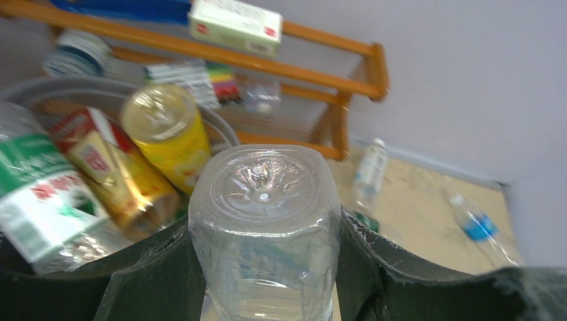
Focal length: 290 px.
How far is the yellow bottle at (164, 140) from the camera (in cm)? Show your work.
True size ≈ 6.3 cm
Edges: (146, 156), (199, 113)
Apparent size = √((199 − 146)² + (156 − 113)²) = 68 px
Distance from the camera = focal length × true size ÷ apparent size = 290 × 6.3 ÷ 68 = 26.9 cm
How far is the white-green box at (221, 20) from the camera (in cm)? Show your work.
True size ≈ 11.6 cm
Edges: (189, 12), (281, 36)
Apparent size = √((281 − 189)² + (36 − 12)²) = 95 px
Distance from the camera = focal length × true size ÷ apparent size = 290 × 11.6 ÷ 95 = 35.4 cm
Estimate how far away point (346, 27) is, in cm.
47.4
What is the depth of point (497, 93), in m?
0.560
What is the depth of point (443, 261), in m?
0.688
